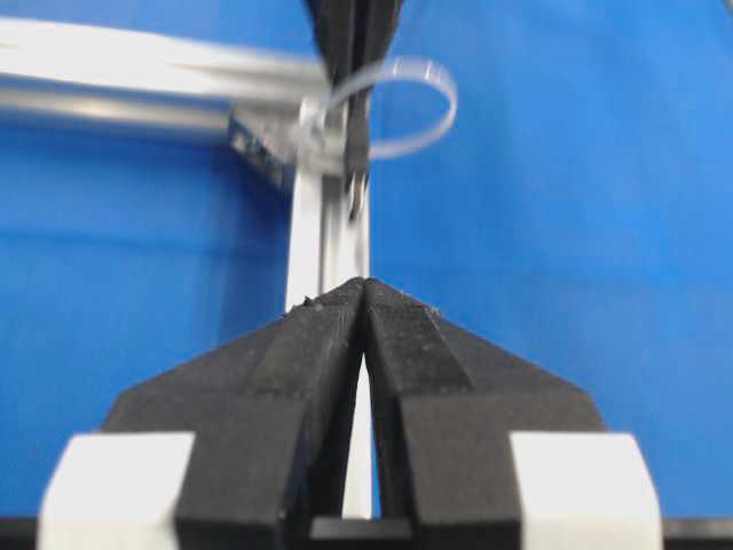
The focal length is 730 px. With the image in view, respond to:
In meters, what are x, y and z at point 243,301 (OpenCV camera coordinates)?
(-0.043, 0.012, 0.282)

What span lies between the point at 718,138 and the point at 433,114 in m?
0.161

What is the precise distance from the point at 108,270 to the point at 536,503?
24.6 cm

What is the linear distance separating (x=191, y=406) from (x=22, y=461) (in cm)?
18.4

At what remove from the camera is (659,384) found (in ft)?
0.948

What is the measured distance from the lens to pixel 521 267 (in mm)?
316

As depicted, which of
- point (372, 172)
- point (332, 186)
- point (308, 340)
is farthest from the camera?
point (372, 172)

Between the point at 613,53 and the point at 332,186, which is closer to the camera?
the point at 332,186

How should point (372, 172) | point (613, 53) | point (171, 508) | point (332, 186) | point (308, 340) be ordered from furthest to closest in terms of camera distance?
point (613, 53) > point (372, 172) > point (332, 186) > point (308, 340) > point (171, 508)

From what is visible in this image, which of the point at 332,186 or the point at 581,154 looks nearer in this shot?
the point at 332,186

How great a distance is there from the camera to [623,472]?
0.064 meters

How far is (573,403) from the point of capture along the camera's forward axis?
7.3cm

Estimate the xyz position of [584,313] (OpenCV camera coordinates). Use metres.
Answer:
(0.097, 0.018, 0.306)

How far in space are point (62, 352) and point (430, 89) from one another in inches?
8.91

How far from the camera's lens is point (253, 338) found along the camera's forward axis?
0.102 metres

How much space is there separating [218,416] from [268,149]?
0.248m

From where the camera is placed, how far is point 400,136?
355mm

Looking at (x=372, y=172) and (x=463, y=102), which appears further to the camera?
(x=463, y=102)

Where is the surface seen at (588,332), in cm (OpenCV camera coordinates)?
(9.7, 2.6, 30.0)

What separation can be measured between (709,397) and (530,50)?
0.222 metres

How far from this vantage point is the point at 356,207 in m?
0.251

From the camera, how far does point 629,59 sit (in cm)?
42.9

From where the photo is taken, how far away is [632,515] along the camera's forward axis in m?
0.061
